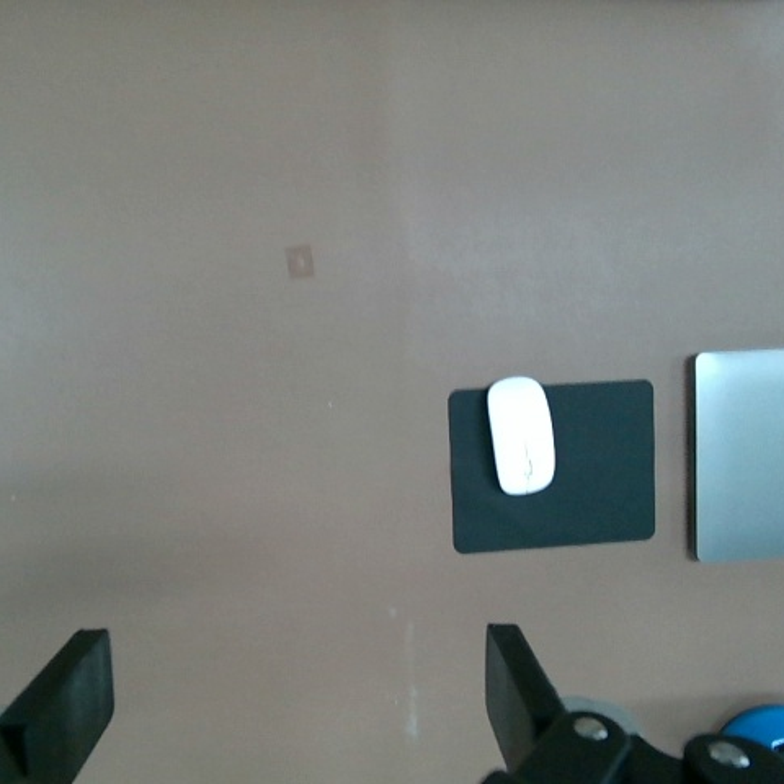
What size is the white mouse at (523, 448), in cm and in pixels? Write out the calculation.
True size ≈ 11.3 cm
Edge pixels: (514, 378), (530, 493)
Size in pixels = sqrt((530 - 514)^2 + (493 - 378)^2) = 116 px
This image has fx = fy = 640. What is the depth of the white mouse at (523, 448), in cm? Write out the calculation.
Distance from the camera = focal length * true size / size in pixels = 640 * 11.3 / 116 = 62.3 cm
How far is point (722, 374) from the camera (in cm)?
62.4
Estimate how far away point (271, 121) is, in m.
0.58
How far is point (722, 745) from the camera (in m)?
0.10
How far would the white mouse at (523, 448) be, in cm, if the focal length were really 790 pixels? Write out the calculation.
Distance from the camera = focal length * true size / size in pixels = 790 * 11.3 / 116 = 77.0 cm
